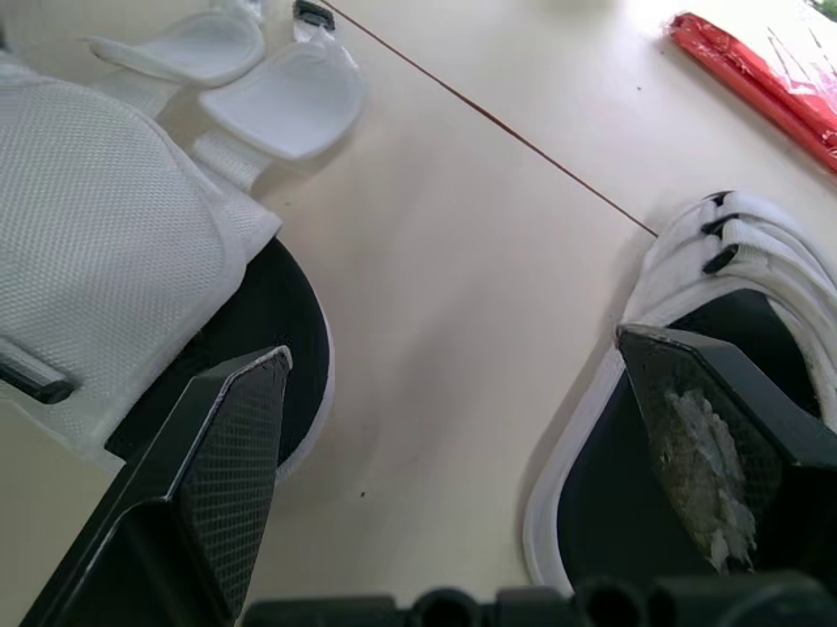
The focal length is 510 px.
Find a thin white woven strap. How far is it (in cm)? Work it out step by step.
Position in the image: (137, 90)
Endpoints: (110, 73), (168, 102)
Size in pixels = sqrt((168 - 110)^2 + (102 - 73)^2) = 65 px
Physical size ≈ 2.6 cm
Distance from the camera = focal length * physical size / size in pixels = 510 * 2.6 / 65 = 20.4 cm
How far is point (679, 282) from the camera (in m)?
0.22
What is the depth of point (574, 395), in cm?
21.4
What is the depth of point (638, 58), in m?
0.39
